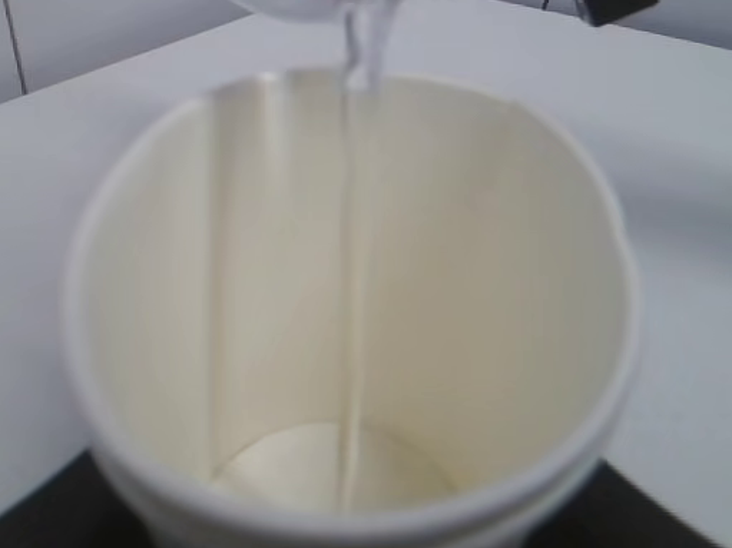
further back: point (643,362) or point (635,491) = point (643,362)
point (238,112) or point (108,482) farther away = point (238,112)
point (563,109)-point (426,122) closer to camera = point (426,122)
